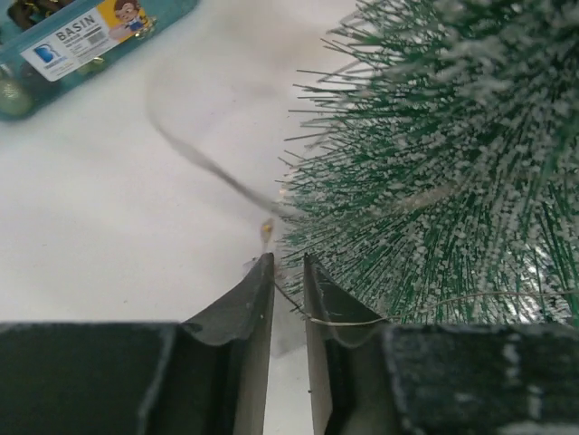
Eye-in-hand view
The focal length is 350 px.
Between the surface at column 336, row 328 and the surface at column 15, row 124, the one that comes first in depth is the surface at column 336, row 328.
Between the surface at column 143, row 136 and the surface at column 223, row 291, the one that comes first in depth is the surface at column 223, row 291.
Seen from the camera, the surface at column 117, row 134 lies at a depth of 37.5 centimetres.
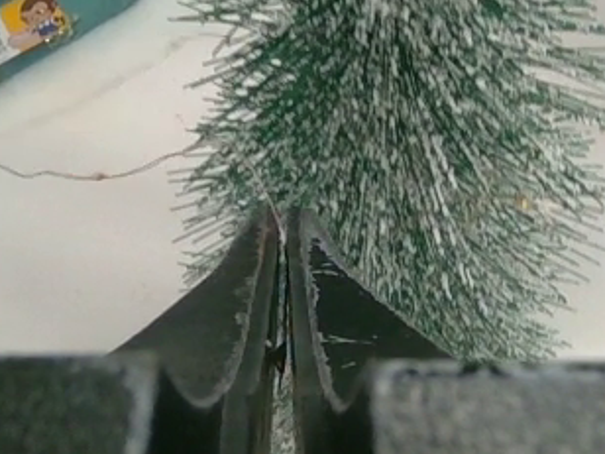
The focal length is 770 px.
Between the surface at column 55, row 44 and the surface at column 444, row 105, the one that comes first in depth is the surface at column 444, row 105.
Between the surface at column 484, row 18 and the surface at column 152, row 175, the one that comes first in depth is the surface at column 484, row 18.
Seen from the camera, the surface at column 67, row 6 lies at a depth of 56.3 centimetres.
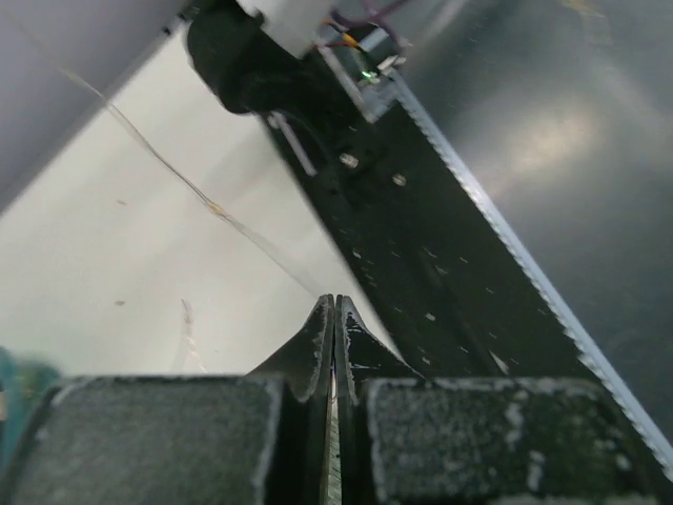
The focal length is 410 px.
Between the surface at column 260, row 308 and the surface at column 135, row 150, the one that comes first in depth is the surface at column 260, row 308.
Between the surface at column 374, row 242 and the surface at column 558, row 178, the one that comes first in depth is the surface at column 558, row 178.
Seen from the camera, the surface at column 588, row 201 lies at a depth of 32.3 centimetres.
